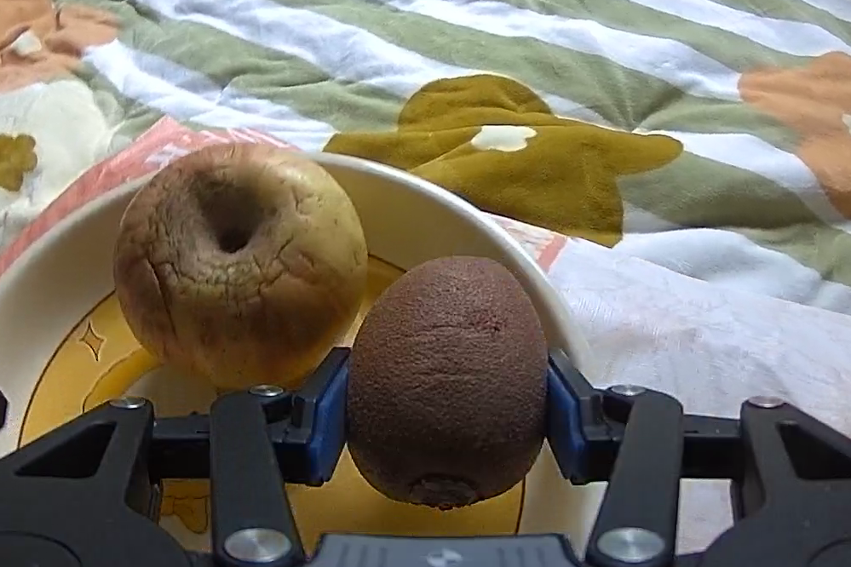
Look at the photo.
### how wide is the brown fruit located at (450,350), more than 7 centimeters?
No.

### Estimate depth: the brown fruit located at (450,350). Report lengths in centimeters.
12.1 centimeters.

